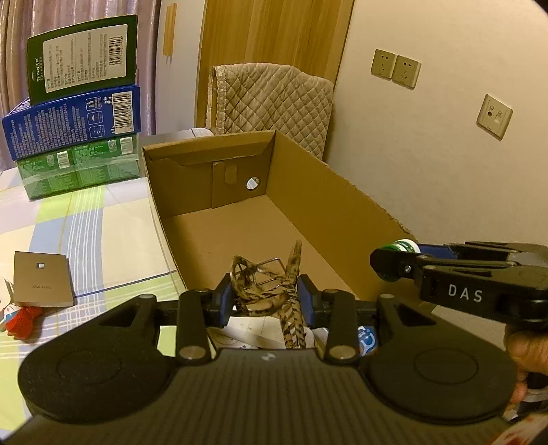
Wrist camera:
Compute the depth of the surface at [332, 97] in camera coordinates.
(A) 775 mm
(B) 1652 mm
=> A
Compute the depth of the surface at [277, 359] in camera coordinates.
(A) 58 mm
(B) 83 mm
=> A
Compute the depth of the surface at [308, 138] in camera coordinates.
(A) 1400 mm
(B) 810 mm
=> B
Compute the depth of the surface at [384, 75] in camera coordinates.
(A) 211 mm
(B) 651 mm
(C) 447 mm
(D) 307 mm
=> B
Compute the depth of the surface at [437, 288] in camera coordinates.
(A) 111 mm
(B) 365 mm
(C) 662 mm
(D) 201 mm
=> A
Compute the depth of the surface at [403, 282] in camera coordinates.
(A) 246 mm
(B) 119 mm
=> A
